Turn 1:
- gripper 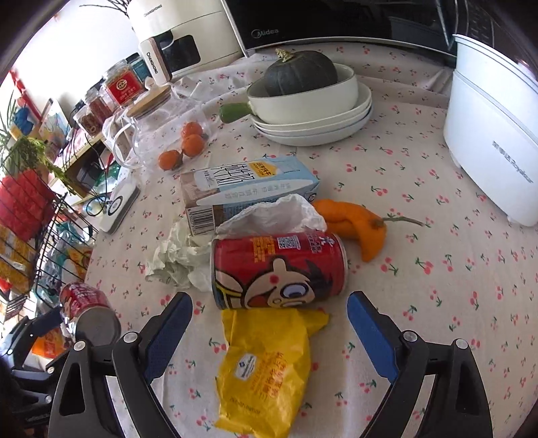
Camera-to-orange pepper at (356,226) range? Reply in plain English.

The orange pepper at (356,226) sits about 14.2 cm away.

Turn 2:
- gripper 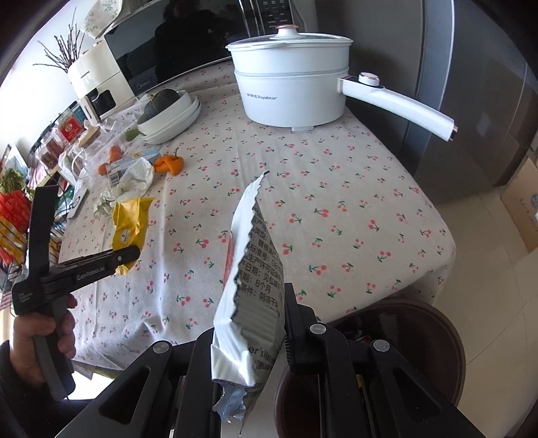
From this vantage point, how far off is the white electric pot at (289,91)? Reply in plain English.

Maybe 27.0 cm.

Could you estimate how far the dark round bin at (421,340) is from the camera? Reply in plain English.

I'd estimate 22.6 cm.

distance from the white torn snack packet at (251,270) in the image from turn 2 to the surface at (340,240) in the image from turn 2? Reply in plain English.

About 17.0 cm apart.

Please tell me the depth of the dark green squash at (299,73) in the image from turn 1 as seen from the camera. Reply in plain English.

The camera is 18.1 cm from the dark green squash at (299,73) in the image from turn 1.

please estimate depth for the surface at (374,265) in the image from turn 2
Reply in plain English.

20.0 cm from the camera.

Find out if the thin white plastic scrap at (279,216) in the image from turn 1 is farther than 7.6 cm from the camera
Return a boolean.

true

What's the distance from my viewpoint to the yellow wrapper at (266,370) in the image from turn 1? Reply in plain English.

It's 13.0 cm away.

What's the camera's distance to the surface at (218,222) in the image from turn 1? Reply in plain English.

15.7 cm or so.

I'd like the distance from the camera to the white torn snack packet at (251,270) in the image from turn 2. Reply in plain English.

It's roughly 7.6 cm from the lens.

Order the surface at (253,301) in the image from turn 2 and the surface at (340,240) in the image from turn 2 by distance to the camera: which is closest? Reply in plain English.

The surface at (253,301) in the image from turn 2 is the nearer one.

